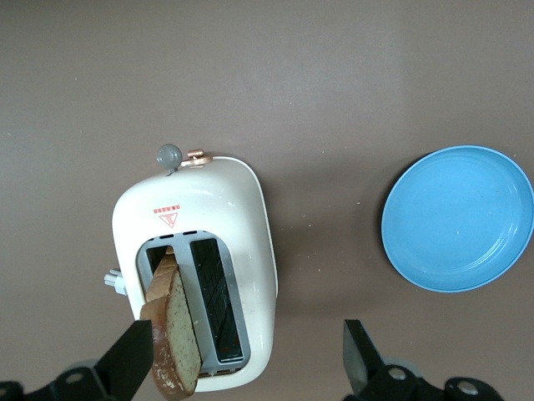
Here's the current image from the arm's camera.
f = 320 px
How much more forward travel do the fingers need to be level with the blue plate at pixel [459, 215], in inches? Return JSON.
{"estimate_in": 10.8}
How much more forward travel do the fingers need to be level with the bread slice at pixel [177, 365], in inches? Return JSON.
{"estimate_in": 3.3}
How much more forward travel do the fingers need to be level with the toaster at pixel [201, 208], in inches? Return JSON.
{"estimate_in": 4.7}
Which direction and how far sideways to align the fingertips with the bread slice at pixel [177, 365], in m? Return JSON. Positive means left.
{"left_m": 0.063}
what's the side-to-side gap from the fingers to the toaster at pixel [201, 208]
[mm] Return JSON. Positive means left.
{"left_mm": 49}
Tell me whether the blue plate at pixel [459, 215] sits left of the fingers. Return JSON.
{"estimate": false}
